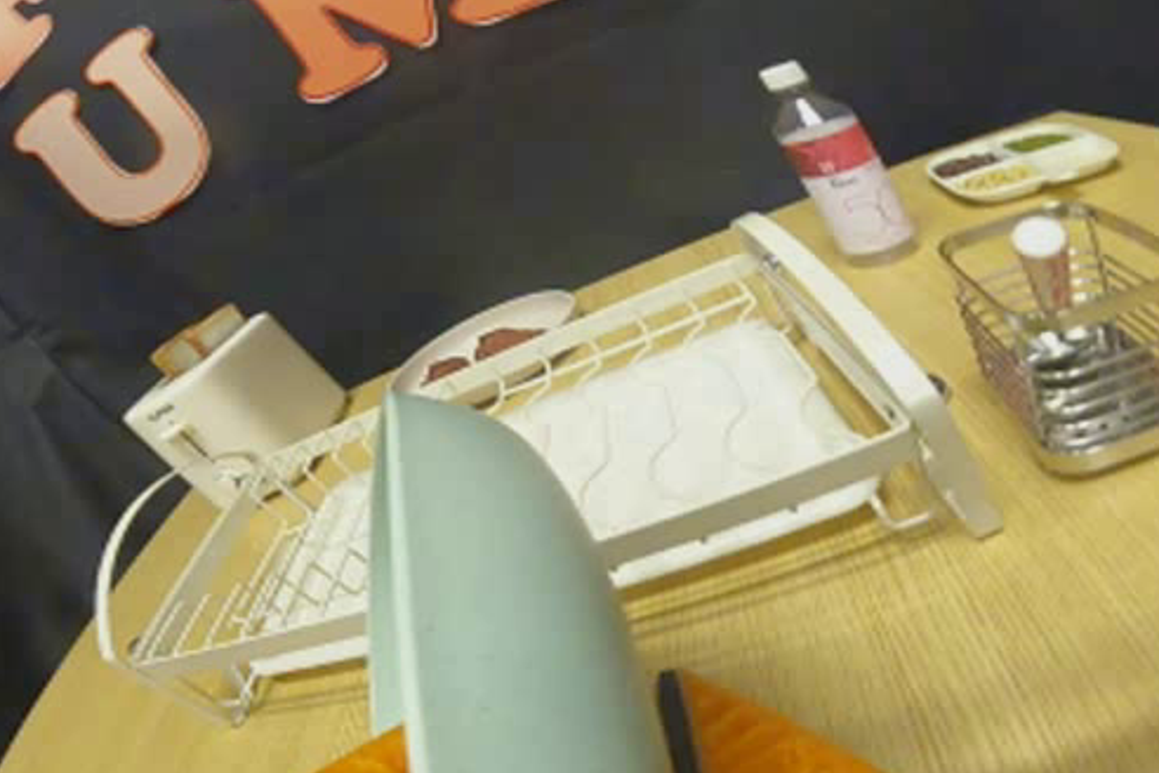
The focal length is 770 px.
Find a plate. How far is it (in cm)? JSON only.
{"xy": [535, 312], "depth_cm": 75.1}
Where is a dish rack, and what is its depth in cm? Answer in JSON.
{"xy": [724, 406], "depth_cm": 42.4}
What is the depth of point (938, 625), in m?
0.247
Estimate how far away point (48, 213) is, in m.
0.885
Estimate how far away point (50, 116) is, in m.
0.798
